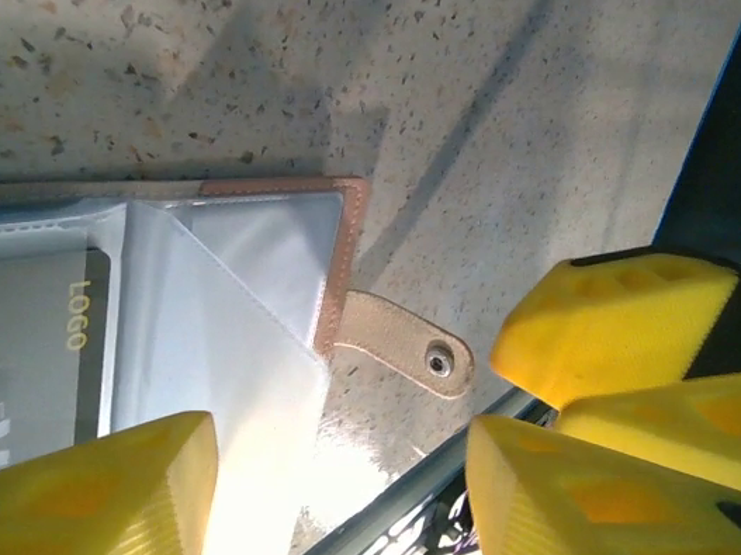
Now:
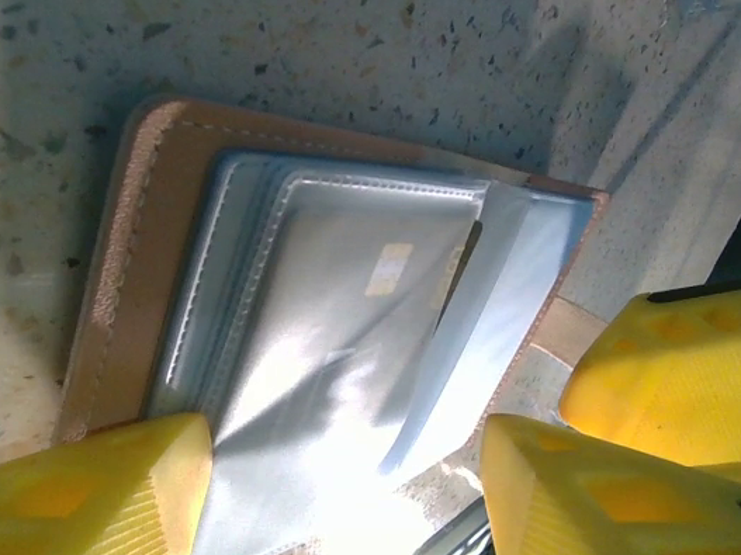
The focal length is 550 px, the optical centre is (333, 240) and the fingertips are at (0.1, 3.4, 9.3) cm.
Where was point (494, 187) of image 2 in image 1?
[134, 205]
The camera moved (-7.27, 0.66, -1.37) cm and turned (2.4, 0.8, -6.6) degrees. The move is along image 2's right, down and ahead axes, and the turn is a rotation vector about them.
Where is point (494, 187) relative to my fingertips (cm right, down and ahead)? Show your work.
In image 1: (134, 205)
Lens distortion: small
Corrected for the turn = (134, 205) rotated by (-2.4, -0.8, 6.6) degrees = (130, 205)
Disparity in x = 130 - 494 = -364 px
Pixels from centre = 130 - 333 = -203 px
Depth = (focal length * move right - pixels from centre * move ahead) / disparity = (550 * (-7.27) - (-203) * (-1.37)) / (-364) = (-3998.5 - 278.11) / (-364) = -4276.61 / (-364) = 11.7 cm
Right of the camera = (x - centre x) * depth / focal length = (494 - 333) * 11.7 / 550 = 3.4 cm
Down from the camera = (y - centre y) * depth / focal length = (187 - 240) * 11.7 / 550 = -1.1 cm
Offset = (right, down, depth) - fingertips = (3.4, -1.1, 11.7) - (0.1, 3.4, 9.3) = (3.3, -4.5, 2.4) cm
Between the fingers? no
